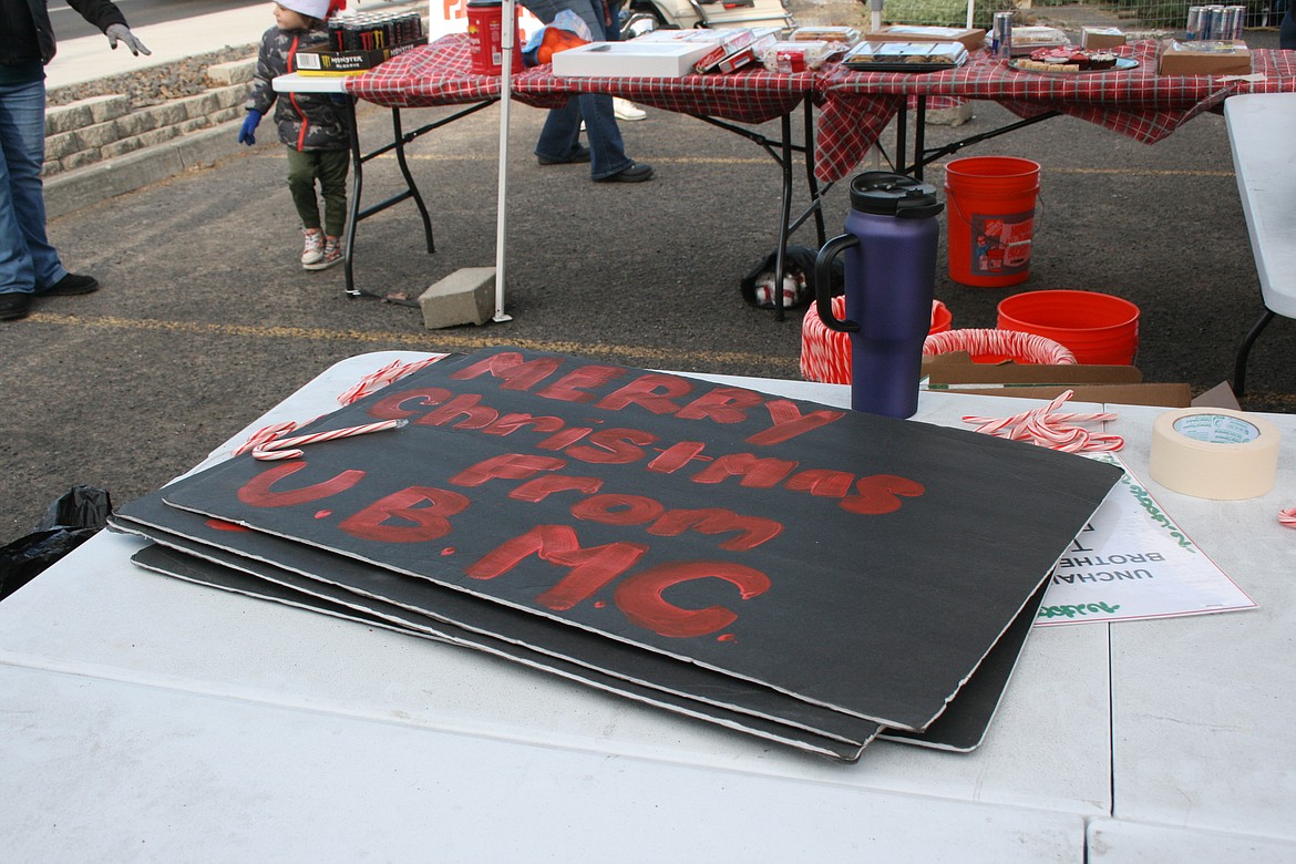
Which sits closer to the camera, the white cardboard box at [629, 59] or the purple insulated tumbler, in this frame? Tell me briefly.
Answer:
The purple insulated tumbler, by the look of it.
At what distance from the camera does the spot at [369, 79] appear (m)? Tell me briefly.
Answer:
Around 4.74 metres.
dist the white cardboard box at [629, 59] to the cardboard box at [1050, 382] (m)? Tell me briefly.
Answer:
About 2.41 metres, straight-line.
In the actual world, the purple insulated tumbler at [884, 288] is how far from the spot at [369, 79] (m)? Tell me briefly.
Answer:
roughly 3.10 metres
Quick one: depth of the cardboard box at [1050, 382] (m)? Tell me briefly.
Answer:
2.29 metres.
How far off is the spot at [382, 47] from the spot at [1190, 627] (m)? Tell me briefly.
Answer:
Approximately 3.80 metres.
